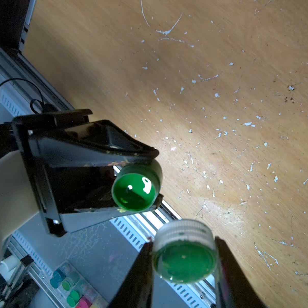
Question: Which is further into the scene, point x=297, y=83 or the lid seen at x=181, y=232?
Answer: point x=297, y=83

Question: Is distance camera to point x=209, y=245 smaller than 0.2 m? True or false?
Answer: True.

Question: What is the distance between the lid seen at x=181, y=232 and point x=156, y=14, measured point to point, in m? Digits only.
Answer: 0.365

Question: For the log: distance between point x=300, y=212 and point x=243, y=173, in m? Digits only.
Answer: 0.113

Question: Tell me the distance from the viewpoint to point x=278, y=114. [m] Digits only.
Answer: 0.258

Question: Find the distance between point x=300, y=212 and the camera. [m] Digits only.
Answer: 0.268

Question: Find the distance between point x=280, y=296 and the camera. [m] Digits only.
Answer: 0.311

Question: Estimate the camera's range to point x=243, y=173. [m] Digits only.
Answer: 0.300

